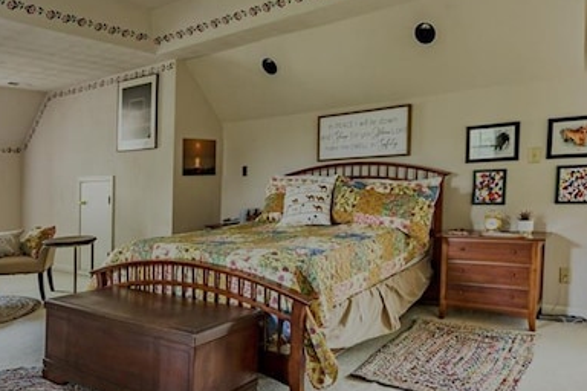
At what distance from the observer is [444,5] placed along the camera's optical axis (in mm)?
3770

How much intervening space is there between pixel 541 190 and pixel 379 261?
66.9 inches

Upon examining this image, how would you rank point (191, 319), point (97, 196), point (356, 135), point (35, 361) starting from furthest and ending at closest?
point (97, 196)
point (356, 135)
point (35, 361)
point (191, 319)

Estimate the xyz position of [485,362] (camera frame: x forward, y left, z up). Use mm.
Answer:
(2936, -1143, -1011)

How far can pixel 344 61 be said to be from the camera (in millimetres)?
4433

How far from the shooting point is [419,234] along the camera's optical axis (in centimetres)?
383

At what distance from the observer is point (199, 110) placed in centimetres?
528

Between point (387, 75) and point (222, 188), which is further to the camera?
point (222, 188)

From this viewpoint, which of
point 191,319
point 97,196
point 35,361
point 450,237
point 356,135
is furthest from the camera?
point 97,196

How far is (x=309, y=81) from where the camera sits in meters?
4.75

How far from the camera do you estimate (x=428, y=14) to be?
3.87 m

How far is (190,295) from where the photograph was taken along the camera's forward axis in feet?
8.51

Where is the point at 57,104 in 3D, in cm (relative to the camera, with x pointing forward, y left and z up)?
(626, 325, 125)

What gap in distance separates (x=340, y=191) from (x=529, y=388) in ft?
6.96

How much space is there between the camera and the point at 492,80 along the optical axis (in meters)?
4.18

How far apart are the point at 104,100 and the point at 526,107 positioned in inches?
178

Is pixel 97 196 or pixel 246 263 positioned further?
pixel 97 196

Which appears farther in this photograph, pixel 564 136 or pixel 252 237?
pixel 564 136

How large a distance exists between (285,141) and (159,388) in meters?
3.57

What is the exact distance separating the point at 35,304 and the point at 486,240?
3846mm

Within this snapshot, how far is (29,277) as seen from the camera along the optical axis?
5.31 m

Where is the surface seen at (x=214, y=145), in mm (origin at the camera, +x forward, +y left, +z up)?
(5518, 940, 581)

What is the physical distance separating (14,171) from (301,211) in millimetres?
4974
